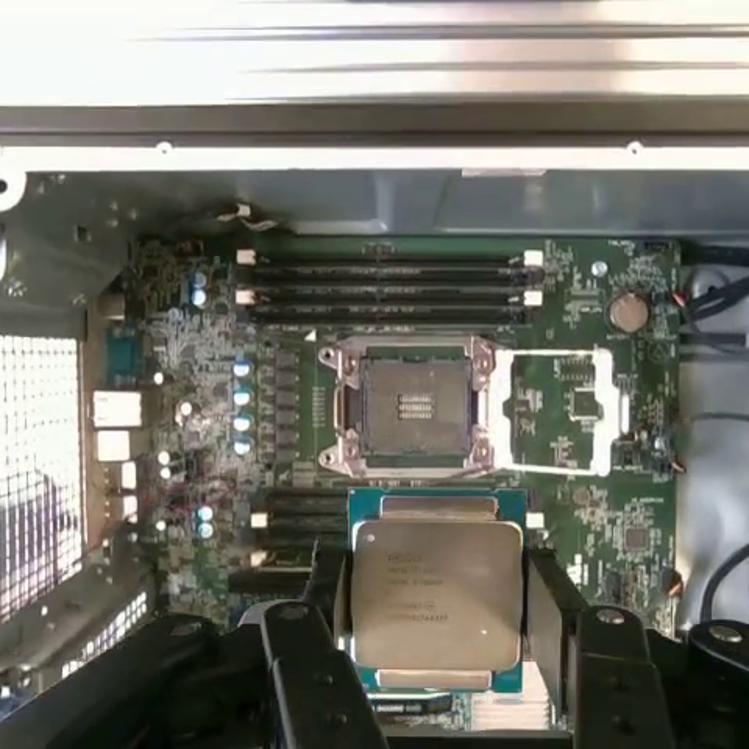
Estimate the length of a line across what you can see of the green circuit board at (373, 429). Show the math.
True size ≈ 25.5 cm
Edge pixels: (199, 427), (672, 435)
Size in the image = √((672 − 199)² + (435 − 427)²) = 473 px
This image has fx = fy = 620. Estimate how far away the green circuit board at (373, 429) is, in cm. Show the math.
Distance = focal length × true size / size in the image = 620 × 25.5 / 473 = 33.4 cm
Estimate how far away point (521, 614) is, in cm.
15.4
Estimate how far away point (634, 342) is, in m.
0.331
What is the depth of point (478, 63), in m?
0.173
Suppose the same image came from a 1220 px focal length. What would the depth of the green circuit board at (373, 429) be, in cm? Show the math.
Distance = focal length × true size / size in the image = 1220 × 25.5 / 473 = 65.8 cm
